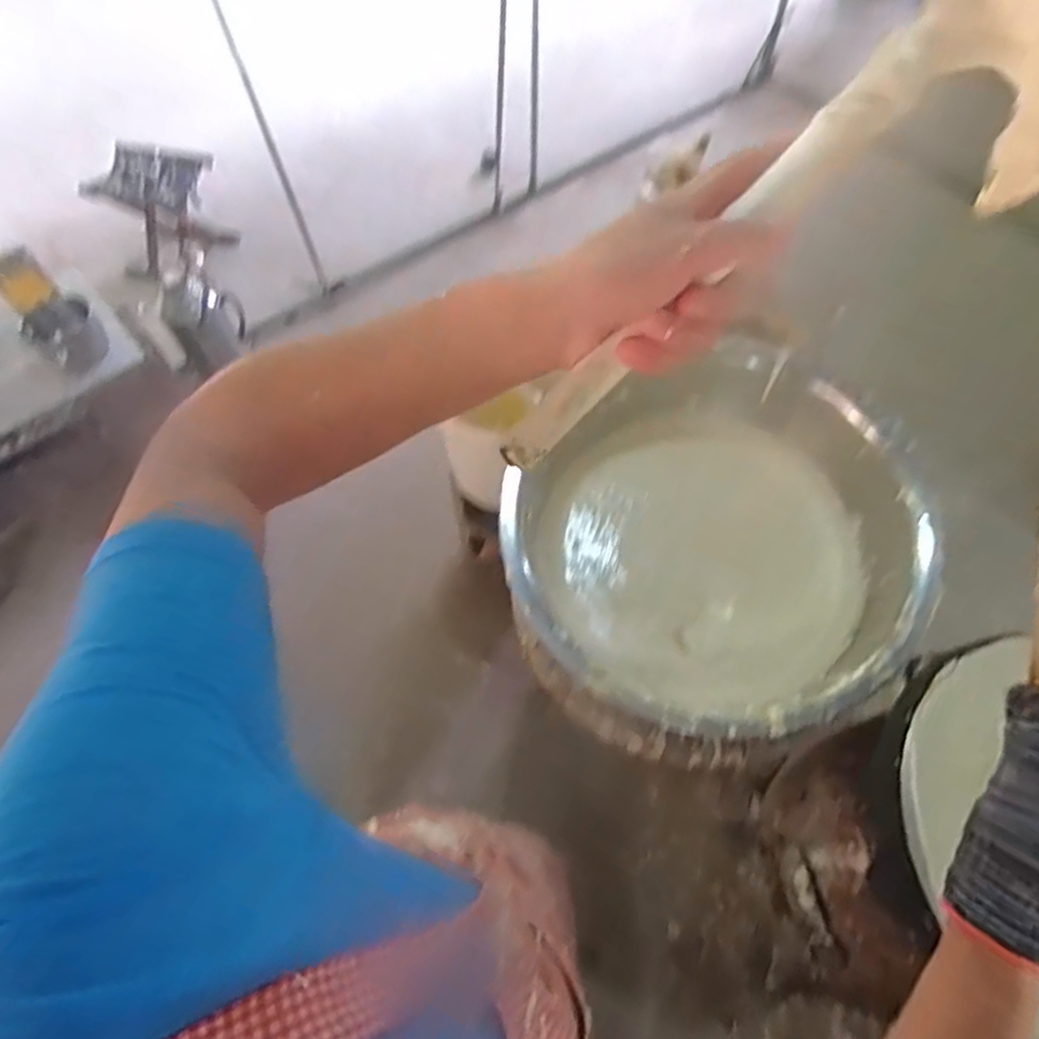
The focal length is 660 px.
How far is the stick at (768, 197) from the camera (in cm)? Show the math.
Edges: (934, 36), (522, 465)
Real size ≈ 27.2 cm
Size in pixels = √((934 − 522)² + (465 − 36)²) = 595 px
Depth = focal length × real size / size in pixels = 660 × 27.2 / 595 = 30.2 cm
